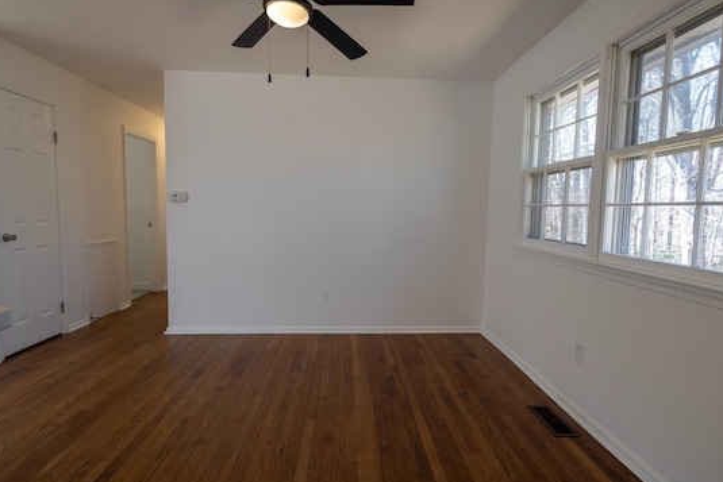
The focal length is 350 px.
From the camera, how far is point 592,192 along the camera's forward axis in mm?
1989

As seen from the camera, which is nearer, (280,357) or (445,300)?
(280,357)

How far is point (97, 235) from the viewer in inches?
154

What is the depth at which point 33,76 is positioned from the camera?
3054 mm

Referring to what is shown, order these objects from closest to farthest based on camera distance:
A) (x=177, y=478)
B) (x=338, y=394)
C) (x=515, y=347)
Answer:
(x=177, y=478) < (x=338, y=394) < (x=515, y=347)

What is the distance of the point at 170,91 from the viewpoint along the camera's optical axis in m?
3.29

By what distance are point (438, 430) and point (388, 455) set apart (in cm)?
37

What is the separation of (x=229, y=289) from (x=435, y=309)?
82.6 inches

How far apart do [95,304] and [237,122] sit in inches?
104

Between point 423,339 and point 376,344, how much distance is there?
497 mm

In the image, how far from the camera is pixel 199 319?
349cm

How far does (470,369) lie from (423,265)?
1.12 m

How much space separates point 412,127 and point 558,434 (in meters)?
2.74

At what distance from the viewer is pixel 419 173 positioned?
11.3 feet

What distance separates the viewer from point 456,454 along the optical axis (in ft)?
5.82

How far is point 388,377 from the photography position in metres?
2.60

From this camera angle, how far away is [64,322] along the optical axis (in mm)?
3482

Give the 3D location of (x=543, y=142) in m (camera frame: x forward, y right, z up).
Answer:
(2.72, 1.46, 0.79)

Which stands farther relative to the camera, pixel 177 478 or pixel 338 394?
pixel 338 394

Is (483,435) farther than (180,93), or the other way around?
(180,93)

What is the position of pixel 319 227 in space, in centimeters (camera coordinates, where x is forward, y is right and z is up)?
(346, -41, 14)

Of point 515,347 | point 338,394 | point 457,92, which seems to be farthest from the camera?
point 457,92

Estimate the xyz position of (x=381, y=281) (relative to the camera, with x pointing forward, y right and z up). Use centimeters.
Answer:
(352, 21, -41)
